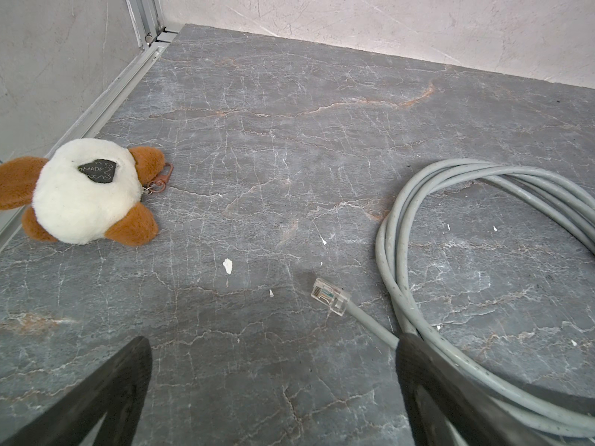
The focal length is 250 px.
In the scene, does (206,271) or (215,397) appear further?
(206,271)

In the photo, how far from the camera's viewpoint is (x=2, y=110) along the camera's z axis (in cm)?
20.1

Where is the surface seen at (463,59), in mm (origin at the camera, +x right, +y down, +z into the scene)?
(243, -226, 384)

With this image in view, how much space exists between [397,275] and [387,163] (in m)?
0.108

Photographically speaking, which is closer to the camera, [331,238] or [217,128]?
[331,238]

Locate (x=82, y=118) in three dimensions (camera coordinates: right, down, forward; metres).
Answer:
(-0.249, -0.113, 0.261)

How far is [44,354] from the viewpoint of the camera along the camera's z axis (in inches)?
5.09

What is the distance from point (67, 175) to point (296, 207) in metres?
0.159

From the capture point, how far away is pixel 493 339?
0.173 meters

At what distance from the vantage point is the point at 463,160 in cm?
24.0

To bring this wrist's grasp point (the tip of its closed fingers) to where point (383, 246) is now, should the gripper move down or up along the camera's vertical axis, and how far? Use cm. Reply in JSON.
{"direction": "up", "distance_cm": 3.1}

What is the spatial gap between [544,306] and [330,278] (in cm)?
14.7

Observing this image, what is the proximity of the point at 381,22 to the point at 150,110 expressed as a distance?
1.086ft

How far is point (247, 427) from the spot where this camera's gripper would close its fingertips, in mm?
64

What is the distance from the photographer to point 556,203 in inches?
9.78

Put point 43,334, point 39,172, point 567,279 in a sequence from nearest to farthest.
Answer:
point 43,334 < point 39,172 < point 567,279

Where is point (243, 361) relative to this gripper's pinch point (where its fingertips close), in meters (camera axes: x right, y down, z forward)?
(-0.022, 0.028, 0.049)

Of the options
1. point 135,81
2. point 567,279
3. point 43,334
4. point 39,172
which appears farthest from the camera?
point 135,81

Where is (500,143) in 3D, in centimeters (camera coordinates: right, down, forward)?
(21.5, -8.0, 28.5)

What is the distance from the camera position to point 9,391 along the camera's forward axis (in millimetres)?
119

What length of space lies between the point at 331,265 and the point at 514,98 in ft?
1.131

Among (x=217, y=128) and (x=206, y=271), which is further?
(x=217, y=128)

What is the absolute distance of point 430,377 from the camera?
3.24 inches

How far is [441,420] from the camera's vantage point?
86 millimetres

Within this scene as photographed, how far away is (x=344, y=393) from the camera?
0.476 feet

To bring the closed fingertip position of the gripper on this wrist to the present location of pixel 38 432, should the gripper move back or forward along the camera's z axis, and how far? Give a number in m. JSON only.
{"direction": "back", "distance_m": 0.043}

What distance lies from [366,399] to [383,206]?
0.430ft
